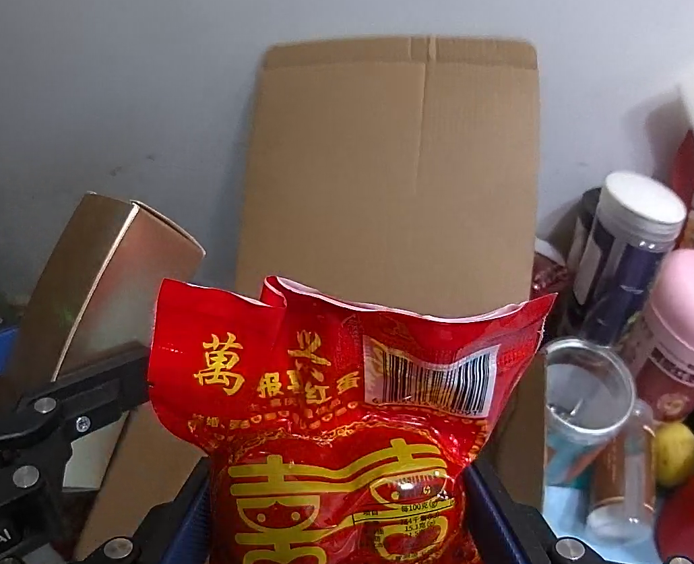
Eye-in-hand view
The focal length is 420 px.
Operator: what is distance of the point at (298, 434) to the camera
Use cm. Reply in plain English.
Robot: I'd estimate 8.9 cm.
Operator: Estimate the real-world distance between the point at (658, 162) and the point at (298, 434). Use cm. Reply in plain English.
Robot: About 37.6 cm.
Operator: From the camera's viewpoint, is the point at (242, 528) closer in than the point at (150, 471)?
Robot: yes
Operator: Quick one: depth of the point at (614, 461), in cm? Reply in plain English.
Robot: Roughly 25.0 cm from the viewpoint.
